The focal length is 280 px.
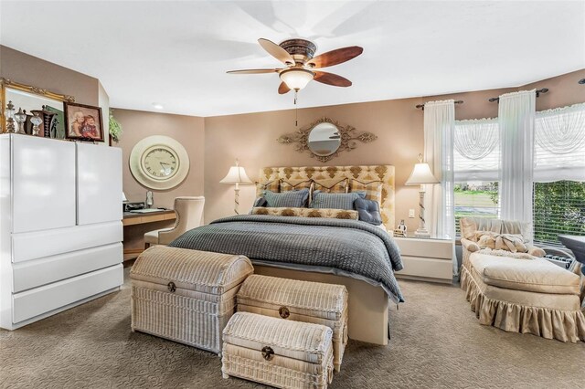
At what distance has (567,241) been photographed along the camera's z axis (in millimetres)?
2340

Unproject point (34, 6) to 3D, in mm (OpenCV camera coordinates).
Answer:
(-1876, -1365, 2043)

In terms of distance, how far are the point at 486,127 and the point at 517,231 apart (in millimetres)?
1405

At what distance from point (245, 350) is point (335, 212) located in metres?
1.98

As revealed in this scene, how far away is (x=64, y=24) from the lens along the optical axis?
2270mm

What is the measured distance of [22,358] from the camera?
6.33 feet

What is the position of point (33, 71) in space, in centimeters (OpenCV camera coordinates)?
(-263, -125, 286)

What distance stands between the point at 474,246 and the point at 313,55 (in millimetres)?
2566

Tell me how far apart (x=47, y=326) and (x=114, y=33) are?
2536 millimetres

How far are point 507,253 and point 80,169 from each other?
4.26 m

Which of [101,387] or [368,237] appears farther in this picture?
[368,237]

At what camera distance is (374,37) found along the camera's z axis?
2432mm

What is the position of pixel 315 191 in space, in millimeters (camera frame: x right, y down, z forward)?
(347, -48, 4184)

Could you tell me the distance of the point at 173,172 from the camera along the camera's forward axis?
504 centimetres

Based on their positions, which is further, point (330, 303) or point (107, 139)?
point (107, 139)

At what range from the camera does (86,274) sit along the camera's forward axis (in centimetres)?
283

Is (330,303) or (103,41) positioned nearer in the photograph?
(330,303)

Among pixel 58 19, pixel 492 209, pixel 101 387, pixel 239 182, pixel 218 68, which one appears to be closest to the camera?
pixel 101 387

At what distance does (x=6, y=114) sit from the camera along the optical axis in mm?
2611

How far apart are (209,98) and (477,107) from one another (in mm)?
3723

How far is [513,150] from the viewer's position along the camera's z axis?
11.5ft

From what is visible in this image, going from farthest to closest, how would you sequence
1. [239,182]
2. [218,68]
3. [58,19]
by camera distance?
[239,182], [218,68], [58,19]

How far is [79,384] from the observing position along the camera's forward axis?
1.67 m
